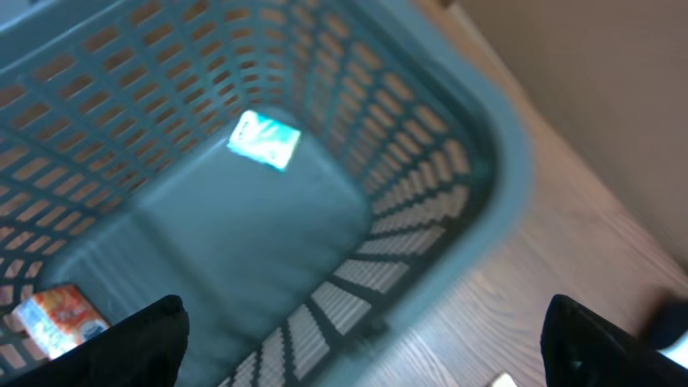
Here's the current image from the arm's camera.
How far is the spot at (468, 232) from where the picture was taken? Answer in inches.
It's roughly 7.9 in from the lens.
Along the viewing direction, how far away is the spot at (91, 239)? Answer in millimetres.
It's about 404 mm away.
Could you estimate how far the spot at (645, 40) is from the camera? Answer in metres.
The depth is 0.418 m.
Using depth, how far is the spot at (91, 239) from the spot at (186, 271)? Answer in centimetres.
It comes to 11.5 cm.
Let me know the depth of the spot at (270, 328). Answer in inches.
Close to 16.0 in.
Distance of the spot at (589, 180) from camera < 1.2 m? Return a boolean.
True
